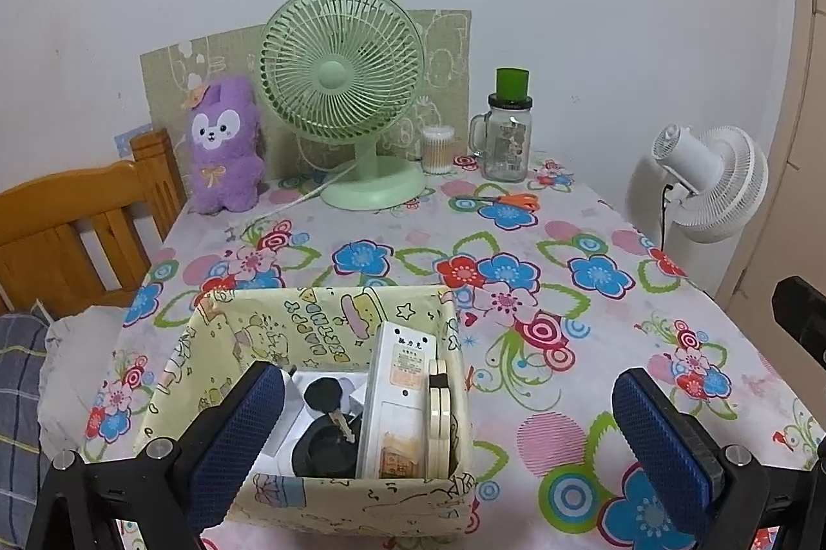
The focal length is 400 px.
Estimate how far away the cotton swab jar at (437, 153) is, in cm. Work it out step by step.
Physical size ≈ 8.4 cm
Endpoints: (437, 125), (437, 173)
Size in pixels = 173 − 125 = 48 px
Depth = focal length × physical size ÷ size in pixels = 400 × 8.4 ÷ 48 = 70.0 cm
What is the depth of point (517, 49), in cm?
66.8
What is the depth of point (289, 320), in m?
0.286
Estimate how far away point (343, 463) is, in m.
0.227
